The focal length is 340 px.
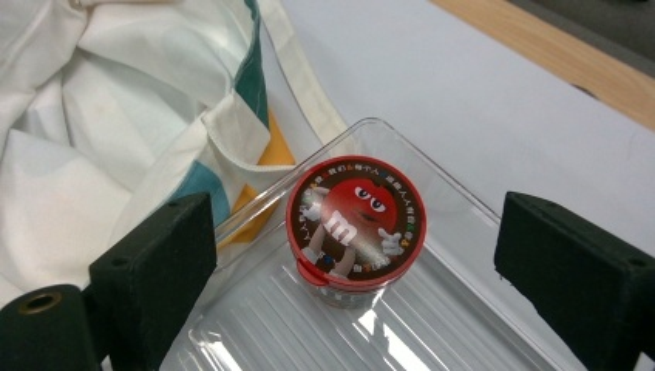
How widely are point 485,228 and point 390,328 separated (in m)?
0.097

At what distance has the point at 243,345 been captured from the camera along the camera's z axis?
0.645 ft

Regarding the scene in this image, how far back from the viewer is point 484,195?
0.245 m

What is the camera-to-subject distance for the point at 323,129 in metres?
0.272

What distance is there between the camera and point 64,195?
0.672 feet

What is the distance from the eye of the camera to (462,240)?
8.98 inches

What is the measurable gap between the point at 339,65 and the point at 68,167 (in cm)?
22.1

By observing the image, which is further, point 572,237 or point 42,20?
point 42,20

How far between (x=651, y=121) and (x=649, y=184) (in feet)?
0.307

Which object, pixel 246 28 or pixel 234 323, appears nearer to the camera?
pixel 234 323

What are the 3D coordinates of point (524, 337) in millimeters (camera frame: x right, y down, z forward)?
(119, 92, 201)

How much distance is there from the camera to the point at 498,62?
30.9cm

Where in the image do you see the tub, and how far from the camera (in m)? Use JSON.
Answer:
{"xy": [356, 224], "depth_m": 0.148}

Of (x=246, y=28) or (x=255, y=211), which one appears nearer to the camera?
(x=255, y=211)

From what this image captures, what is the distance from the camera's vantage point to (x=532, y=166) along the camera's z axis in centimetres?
25.7

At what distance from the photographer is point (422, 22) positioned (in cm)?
33.5

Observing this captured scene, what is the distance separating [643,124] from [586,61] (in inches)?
3.31

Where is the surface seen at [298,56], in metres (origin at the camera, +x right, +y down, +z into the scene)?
(-0.026, -0.119, 0.310)
